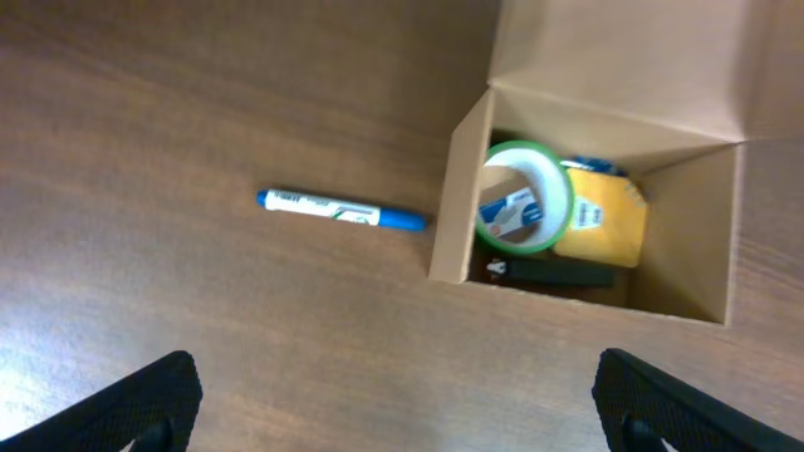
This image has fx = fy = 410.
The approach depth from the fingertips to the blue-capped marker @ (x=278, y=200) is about 0.235 m.
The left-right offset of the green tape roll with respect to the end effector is 0.099 m to the right.
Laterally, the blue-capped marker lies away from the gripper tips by 0.101 m to the left.
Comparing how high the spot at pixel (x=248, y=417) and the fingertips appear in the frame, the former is lower.
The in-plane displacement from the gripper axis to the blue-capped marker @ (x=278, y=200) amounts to 0.101 m to the left and 0.054 m down.
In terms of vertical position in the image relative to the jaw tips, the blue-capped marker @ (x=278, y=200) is further up.
